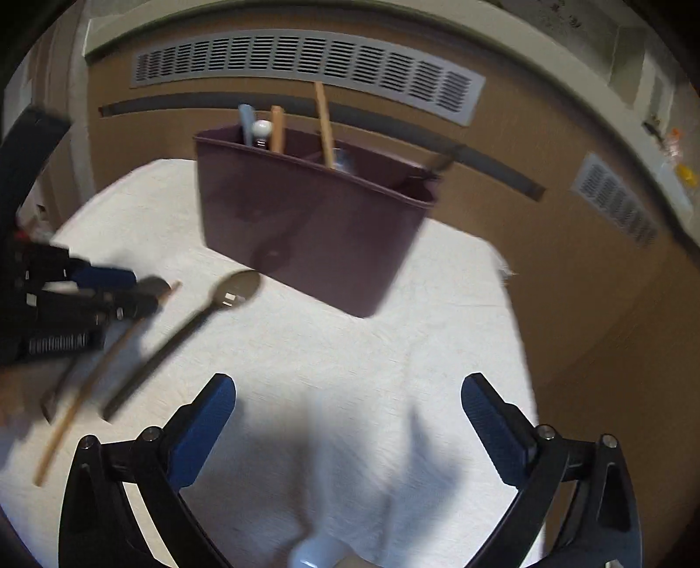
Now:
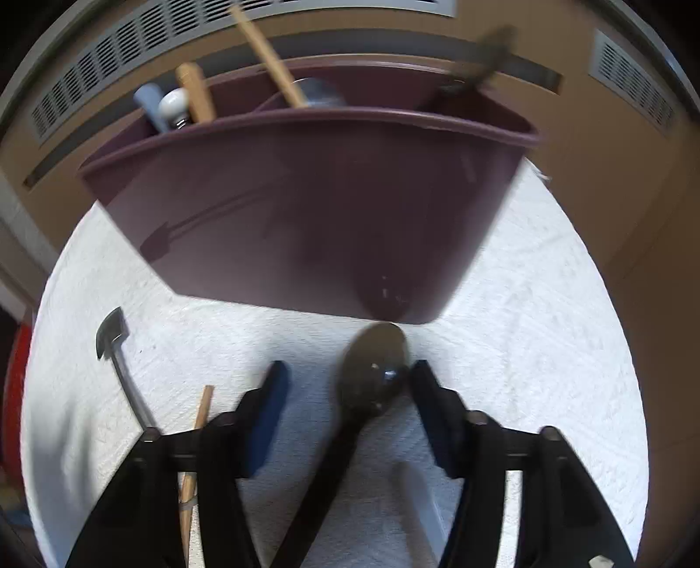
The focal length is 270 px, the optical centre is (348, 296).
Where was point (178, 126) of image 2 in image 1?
[259, 144]
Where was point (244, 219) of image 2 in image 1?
[280, 208]
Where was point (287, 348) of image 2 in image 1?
[267, 298]
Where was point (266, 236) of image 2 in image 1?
[286, 221]
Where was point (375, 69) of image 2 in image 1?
[379, 155]
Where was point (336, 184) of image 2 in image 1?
[329, 205]
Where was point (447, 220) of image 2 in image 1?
[375, 237]
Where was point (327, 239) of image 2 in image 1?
[316, 233]
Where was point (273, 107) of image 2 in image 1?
[315, 161]
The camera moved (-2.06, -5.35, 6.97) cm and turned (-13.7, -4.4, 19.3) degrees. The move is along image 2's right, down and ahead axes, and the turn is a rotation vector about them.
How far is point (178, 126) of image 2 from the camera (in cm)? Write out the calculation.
Same point in image 1: (259, 144)
Lens distortion: too large to triangulate
Estimated depth ≈ 10.1 cm
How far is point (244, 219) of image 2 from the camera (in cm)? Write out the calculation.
Same point in image 1: (280, 208)
Lens distortion: too large to triangulate
Estimated depth ≈ 8.4 cm
